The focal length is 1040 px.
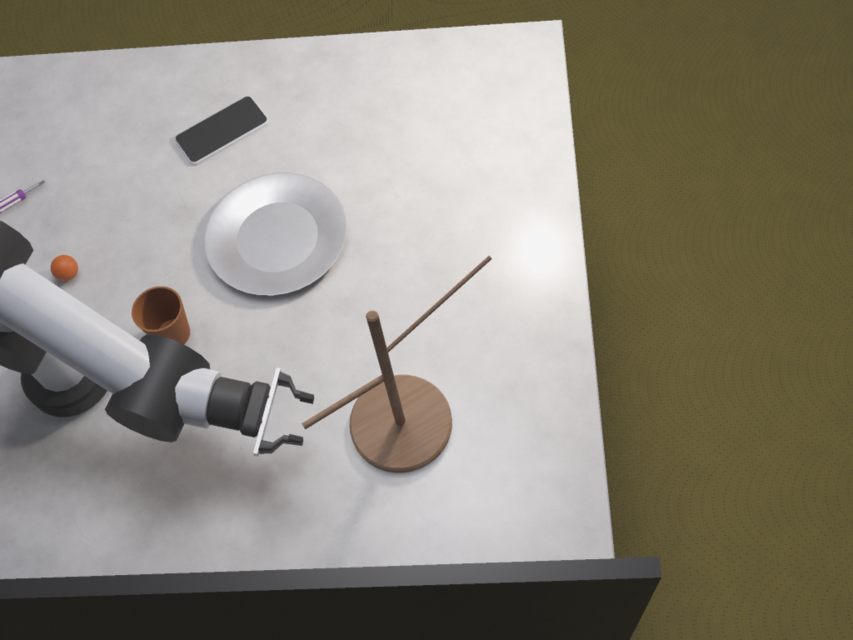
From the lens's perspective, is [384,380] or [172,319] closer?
[384,380]

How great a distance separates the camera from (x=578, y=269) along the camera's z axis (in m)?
1.518

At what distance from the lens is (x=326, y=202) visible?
1591 millimetres

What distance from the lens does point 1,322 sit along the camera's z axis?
1220mm

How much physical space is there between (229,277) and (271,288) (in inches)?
2.64

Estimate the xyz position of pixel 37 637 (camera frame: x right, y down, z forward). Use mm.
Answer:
(-459, 375, 1224)

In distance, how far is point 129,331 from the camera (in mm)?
1529

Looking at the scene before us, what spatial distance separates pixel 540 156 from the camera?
161.6cm

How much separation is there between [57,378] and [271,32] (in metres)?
1.805

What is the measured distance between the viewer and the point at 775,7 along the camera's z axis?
9.436 ft

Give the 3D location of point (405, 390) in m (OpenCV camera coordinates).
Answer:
(-0.029, 0.097, 1.435)

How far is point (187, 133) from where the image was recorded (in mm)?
1680

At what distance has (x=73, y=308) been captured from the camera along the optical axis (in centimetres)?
123.5

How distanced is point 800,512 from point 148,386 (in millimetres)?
1535

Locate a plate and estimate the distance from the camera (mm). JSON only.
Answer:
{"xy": [275, 233], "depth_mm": 1583}

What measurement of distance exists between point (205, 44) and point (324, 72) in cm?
22.3

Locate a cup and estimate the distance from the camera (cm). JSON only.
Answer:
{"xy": [162, 313], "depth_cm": 151.1}

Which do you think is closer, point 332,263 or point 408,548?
point 408,548

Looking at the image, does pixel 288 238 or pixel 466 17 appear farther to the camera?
pixel 466 17
